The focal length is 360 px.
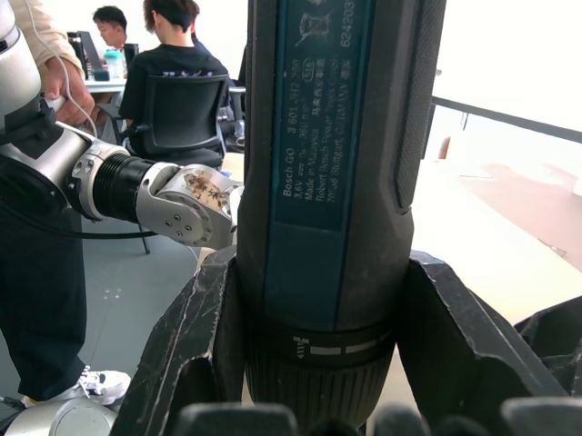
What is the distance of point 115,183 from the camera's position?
0.278m

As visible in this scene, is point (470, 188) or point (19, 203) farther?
point (470, 188)

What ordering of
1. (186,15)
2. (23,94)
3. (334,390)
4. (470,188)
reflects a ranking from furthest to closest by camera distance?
1. (186,15)
2. (470,188)
3. (23,94)
4. (334,390)

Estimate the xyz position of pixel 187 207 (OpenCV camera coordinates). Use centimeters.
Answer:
(-7.7, -0.8, 26.2)

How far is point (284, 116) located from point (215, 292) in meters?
0.035

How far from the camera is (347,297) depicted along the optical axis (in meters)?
0.069

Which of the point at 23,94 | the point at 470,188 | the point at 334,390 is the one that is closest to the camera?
the point at 334,390

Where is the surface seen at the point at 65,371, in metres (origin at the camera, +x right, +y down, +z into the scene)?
(-0.545, 0.368, 0.844)

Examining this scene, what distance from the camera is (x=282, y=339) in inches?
2.96

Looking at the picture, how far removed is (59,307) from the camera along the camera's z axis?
76.2 cm

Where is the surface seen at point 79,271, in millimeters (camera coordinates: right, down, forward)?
(-467, 116, 774)

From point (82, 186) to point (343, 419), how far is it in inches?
10.70

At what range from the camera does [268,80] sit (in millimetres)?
61

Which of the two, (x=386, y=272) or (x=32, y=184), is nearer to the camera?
(x=386, y=272)

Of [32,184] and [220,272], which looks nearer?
[220,272]

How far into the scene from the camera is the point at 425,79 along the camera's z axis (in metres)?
0.060

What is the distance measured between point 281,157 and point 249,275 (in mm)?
26

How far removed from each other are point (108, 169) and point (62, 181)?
36mm

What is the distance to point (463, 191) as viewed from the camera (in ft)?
1.882

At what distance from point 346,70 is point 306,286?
39 millimetres

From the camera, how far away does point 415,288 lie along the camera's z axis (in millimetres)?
74

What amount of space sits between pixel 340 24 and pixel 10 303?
0.899 metres

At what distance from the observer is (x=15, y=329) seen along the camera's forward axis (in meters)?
0.754
